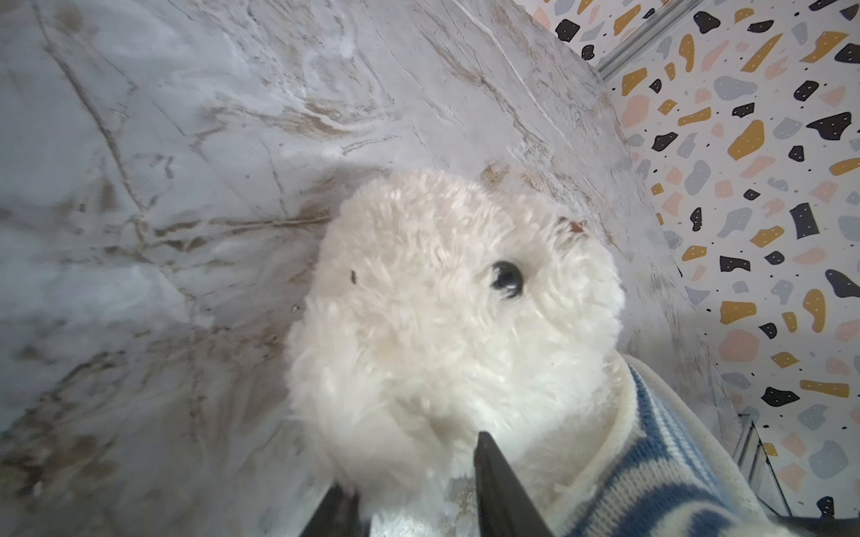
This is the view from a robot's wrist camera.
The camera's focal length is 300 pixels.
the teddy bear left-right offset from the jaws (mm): 10 right
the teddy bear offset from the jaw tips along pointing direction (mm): 15
